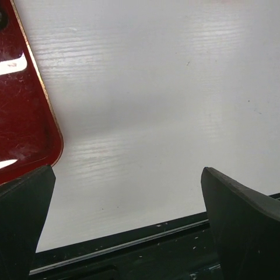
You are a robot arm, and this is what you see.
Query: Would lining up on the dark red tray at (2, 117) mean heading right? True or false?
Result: False
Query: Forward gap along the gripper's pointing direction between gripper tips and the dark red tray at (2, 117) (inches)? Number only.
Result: 3.7
